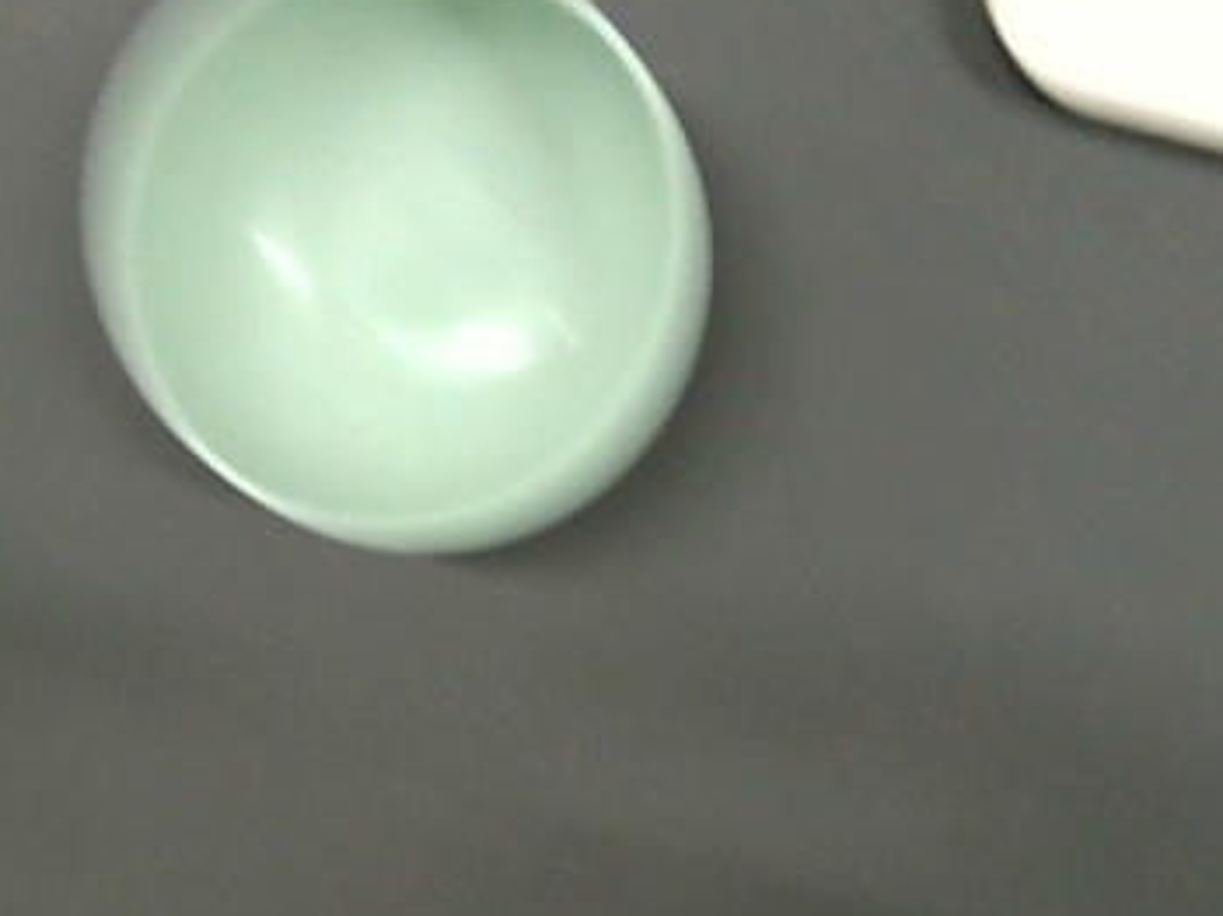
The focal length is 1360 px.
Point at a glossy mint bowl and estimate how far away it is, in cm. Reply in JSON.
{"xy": [400, 225], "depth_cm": 35.1}
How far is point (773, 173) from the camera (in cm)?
34.6
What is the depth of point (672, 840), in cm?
39.1
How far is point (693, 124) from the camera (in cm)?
34.5
